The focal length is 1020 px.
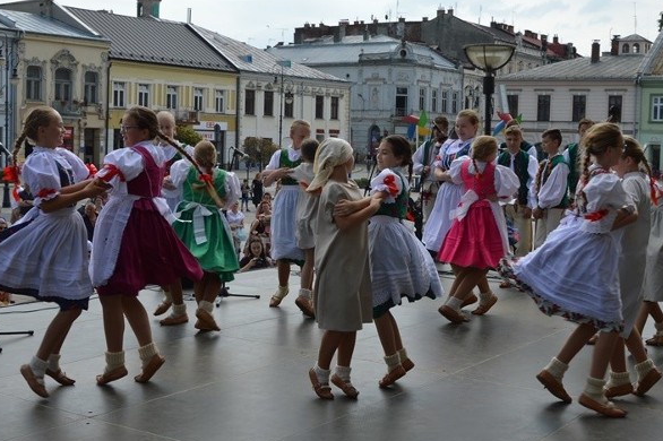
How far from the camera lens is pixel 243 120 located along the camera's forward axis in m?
61.2

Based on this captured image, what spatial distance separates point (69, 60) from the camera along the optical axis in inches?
2011

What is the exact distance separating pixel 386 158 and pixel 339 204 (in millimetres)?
962

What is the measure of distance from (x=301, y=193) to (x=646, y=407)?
4373 mm

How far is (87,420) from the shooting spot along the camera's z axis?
5.92m

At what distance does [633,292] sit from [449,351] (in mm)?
2007

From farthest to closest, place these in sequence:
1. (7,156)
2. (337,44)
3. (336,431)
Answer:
(337,44) > (7,156) > (336,431)

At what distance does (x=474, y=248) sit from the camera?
9.15 meters

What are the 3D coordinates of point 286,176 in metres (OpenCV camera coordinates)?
(-0.43, -0.42, 9.68)

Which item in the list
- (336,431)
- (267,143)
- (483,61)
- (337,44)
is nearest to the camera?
(336,431)

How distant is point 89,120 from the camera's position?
174 feet

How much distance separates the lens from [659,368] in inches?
294

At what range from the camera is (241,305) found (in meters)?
9.97

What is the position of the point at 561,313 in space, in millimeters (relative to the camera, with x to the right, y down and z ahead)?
(1402, 568, 6158)

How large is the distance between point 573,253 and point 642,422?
108 cm

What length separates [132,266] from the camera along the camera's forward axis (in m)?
6.44

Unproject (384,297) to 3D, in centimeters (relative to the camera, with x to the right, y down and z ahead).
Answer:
(35, 51, 670)

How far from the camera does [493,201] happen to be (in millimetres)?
9570

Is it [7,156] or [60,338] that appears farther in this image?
[7,156]

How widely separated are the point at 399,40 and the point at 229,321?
2821 inches

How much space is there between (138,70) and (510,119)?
45.2 metres

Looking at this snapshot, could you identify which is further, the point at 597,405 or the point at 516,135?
the point at 516,135

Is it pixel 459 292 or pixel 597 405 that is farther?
pixel 459 292
